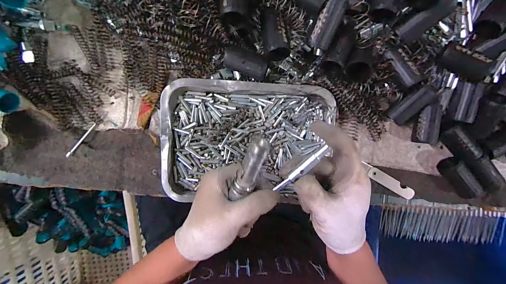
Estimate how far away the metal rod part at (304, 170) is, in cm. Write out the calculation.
Edges: (277, 191), (327, 145)
Actual size ≈ 6.9 cm
Apparent size = sqrt((327 - 277)^2 + (191 - 145)^2) = 68 px
Focal length ≈ 230 px
Distance from the camera = focal length * actual size / apparent size = 230 * 6.9 / 68 = 23.3 cm
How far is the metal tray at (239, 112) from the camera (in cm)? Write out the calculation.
Edges: (159, 116), (336, 116)
Actual size ≈ 27.1 cm
Apparent size = 336 - 159 = 177 px
Distance from the camera = focal length * actual size / apparent size = 230 * 27.1 / 177 = 35.2 cm
